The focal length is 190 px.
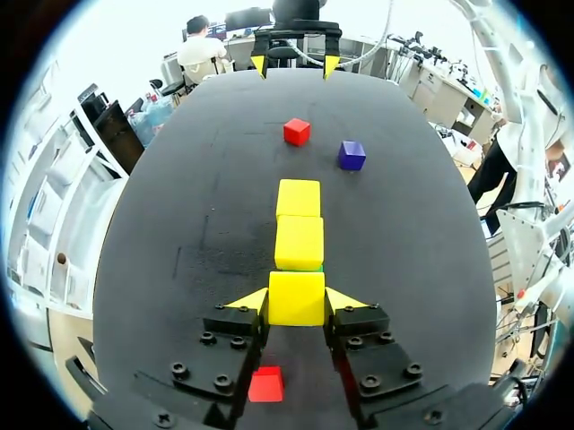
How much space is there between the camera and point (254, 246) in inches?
8.28

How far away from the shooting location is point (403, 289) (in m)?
0.187

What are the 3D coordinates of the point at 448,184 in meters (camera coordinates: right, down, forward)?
(0.289, -0.064, 0.266)

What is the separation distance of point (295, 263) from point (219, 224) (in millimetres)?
145

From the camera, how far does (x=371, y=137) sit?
0.308 m

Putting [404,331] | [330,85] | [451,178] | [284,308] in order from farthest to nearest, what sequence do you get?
[330,85]
[451,178]
[404,331]
[284,308]

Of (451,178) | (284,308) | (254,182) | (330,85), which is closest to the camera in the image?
(284,308)

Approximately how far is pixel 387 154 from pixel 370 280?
0.219m

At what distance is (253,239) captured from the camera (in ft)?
0.703

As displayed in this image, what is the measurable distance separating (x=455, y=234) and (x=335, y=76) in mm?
536

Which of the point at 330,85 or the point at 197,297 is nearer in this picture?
the point at 197,297

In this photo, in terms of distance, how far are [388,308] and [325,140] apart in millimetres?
269

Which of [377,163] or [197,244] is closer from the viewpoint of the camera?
[197,244]

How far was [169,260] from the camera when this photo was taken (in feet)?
0.647

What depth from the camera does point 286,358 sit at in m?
0.154

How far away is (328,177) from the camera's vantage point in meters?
0.258

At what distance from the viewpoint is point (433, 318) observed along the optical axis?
16.6 cm

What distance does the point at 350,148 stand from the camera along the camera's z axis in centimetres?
24.6

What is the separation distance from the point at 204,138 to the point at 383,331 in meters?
0.373

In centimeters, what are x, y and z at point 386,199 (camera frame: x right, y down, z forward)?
(12.7, -2.8, 24.4)

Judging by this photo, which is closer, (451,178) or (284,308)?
(284,308)

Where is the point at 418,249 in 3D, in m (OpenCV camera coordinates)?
(0.162, 0.040, 0.210)
